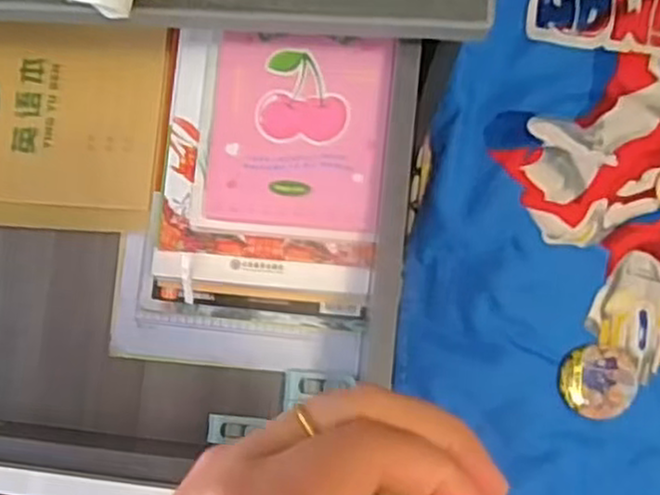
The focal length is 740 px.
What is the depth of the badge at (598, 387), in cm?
72.3
